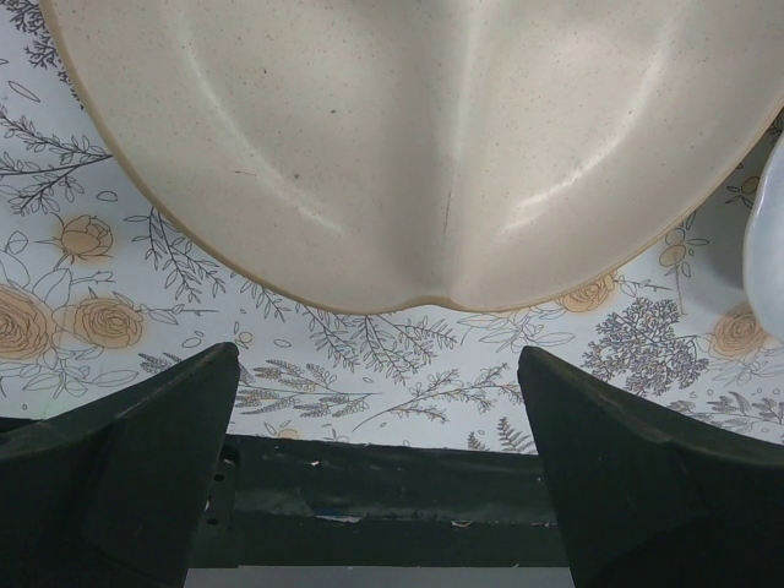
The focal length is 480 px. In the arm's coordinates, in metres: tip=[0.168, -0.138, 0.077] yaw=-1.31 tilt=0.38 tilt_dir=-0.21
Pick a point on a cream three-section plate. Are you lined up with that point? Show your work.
Cream three-section plate: pixel (417, 135)
Going straight down, the gripper lands at: (365, 311)
Error right in the picture ≈ 0.018 m
Error up in the picture ≈ 0.058 m
Picture right, in the arm's axes = (cos(yaw), sin(yaw)) = (cos(-1.31), sin(-1.31)) = (0.258, -0.966)
Picture up, in the arm's axes = (-sin(yaw), cos(yaw)) = (0.966, 0.258)
Move = error right · picture right + error up · picture up = 0.018 · (0.258, -0.966) + 0.058 · (0.966, 0.258) = (0.061, -0.002) m
Goal = tip + move = (0.168, -0.138) + (0.061, -0.002) = (0.229, -0.140) m
Length of the move = √(0.061² + (-0.002)²) = 0.061 m
Lined up (within 0.02 m)? 0.061 ≥ 0.02, so no
